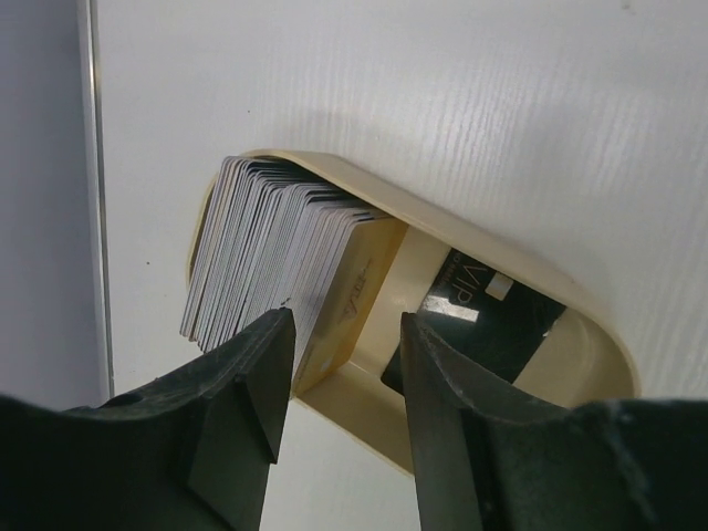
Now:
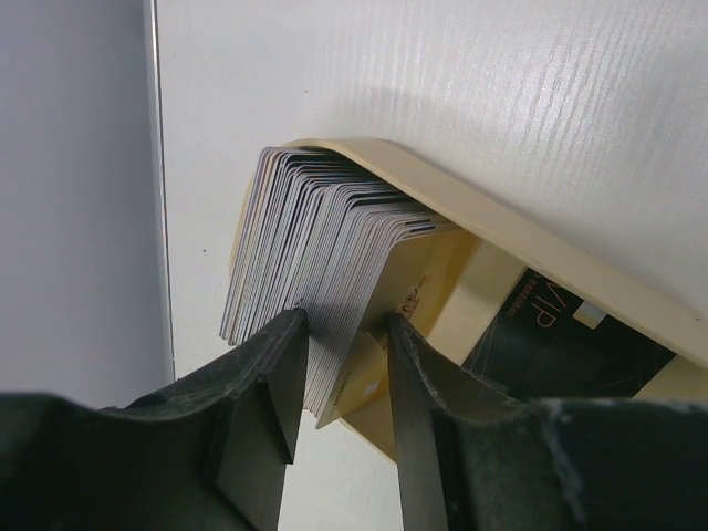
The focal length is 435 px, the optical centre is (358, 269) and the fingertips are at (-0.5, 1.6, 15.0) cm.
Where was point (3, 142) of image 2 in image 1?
out of view
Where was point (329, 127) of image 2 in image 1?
[270, 142]
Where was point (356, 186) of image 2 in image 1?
[309, 186]
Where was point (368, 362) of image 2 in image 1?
[325, 340]
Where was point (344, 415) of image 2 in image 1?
[301, 393]
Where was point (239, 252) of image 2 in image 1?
[201, 250]
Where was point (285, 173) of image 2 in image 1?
[246, 177]
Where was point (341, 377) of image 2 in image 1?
[304, 359]
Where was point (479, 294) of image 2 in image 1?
[411, 277]
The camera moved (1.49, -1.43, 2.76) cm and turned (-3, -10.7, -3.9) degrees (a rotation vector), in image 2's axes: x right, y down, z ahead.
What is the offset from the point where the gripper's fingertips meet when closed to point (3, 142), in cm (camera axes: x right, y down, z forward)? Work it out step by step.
Same point in image 1: out of view, so can't triangulate
Depth ≈ 24.3 cm
Right of the camera ≈ -20.1 cm
Down from the camera ≈ -7.2 cm
From the fingertips = (right, down, depth) - fingertips = (-20.1, -7.2, 24.3) - (-0.5, 1.6, 15.0) = (-19.6, -8.8, 9.3) cm
Between the fingers? no
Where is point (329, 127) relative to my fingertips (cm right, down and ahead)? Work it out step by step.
Same point in image 1: (270, 142)
Lens distortion: small
With the camera's turn undone = (270, 142) rotated by (3, 10.7, 3.9) degrees = (361, 116)
Disparity in x = 361 - 329 = 32 px
Pixels from centre = 361 - 358 = 3 px
Depth = (focal length × move right - pixels from centre × move ahead) / disparity = (435 × 1.49 - 3 × 2.76) / 32 = (648.15 - 8.28) / 32 = 639.87 / 32 = 20.0 cm
Right of the camera = (x - centre x) × depth / focal length = (329 - 358) × 20.0 / 435 = -1.3 cm
Down from the camera = (y - centre y) × depth / focal length = (127 - 269) × 20.0 / 435 = -6.5 cm
From the fingertips = (right, down, depth) - fingertips = (-1.3, -6.5, 20.0) - (-0.5, 1.6, 15.0) = (-0.8, -8.1, 5.0) cm
Between the fingers? no
